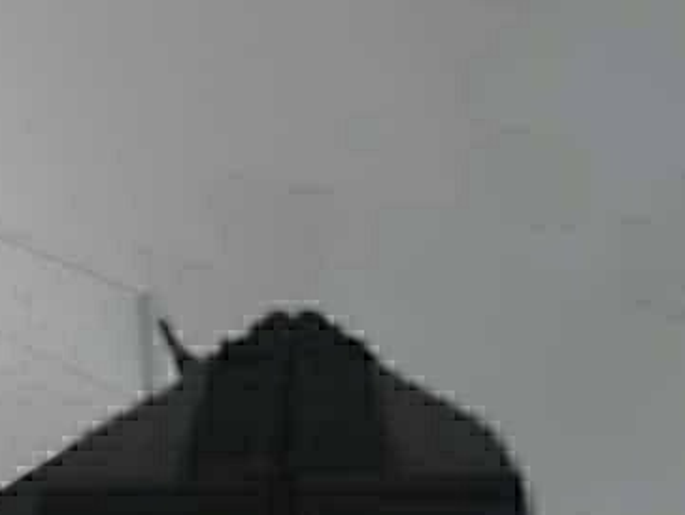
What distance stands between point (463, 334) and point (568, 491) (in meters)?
0.119

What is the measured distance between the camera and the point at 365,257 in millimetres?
799

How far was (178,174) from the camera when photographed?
2.893 feet

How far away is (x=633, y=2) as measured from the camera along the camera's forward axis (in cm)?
63.5

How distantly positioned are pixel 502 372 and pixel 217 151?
255 millimetres

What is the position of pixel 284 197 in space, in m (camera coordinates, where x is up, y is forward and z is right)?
(0.041, 0.826, -0.040)

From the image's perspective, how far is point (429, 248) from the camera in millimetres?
765

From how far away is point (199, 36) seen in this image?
32.62 inches

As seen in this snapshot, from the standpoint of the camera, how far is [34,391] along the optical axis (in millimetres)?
995

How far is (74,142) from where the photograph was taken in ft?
3.091

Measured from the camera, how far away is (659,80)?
64.0cm

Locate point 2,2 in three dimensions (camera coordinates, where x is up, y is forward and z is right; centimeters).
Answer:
(20.0, 94.6, -26.6)

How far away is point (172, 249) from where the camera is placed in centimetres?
90.9

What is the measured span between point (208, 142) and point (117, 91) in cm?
9.3

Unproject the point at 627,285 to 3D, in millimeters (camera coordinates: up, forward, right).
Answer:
(-16, 691, 163)

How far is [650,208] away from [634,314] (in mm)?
65

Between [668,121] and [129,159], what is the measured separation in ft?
1.400

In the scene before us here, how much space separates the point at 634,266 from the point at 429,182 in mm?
139
